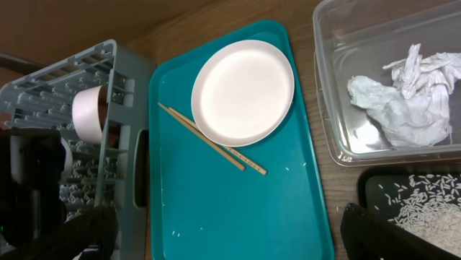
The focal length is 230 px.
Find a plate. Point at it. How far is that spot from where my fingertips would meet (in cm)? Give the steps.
Where the fingertips would meet: at (227, 215), depth ≈ 9.5 cm
Plate: at (243, 85), depth ≈ 40.9 cm
Forward = object depth - fingertip depth = 40.9 - 9.5 = 31.4 cm
Right of the fingertips ≈ 2.7 cm
Down from the fingertips ≈ -11.0 cm
Distance = sqrt(forward^2 + right^2 + down^2) = sqrt(31.4^2 + 2.7^2 + (-11.0)^2) = 33.4 cm
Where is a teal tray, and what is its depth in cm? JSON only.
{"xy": [233, 214], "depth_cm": 37.2}
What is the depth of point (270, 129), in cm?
36.3
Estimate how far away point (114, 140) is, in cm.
42.9
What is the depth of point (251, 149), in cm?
38.1
